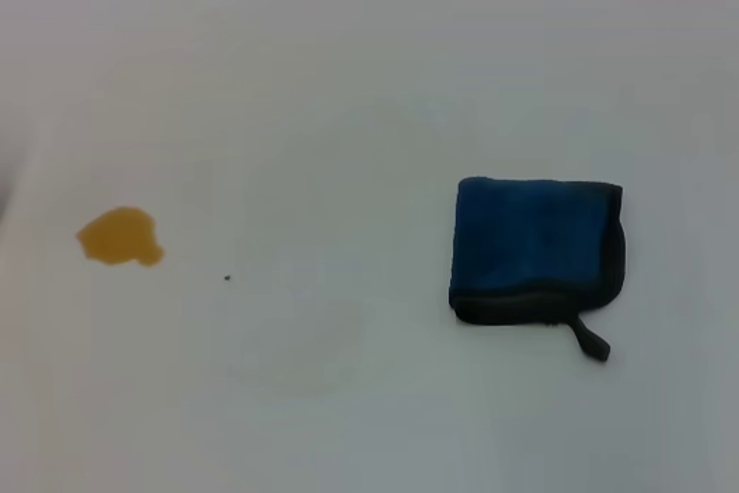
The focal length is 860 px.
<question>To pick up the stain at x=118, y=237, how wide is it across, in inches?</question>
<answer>It measures about 2 inches.</answer>
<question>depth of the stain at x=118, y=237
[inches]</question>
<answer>Roughly 24 inches from the viewpoint.</answer>
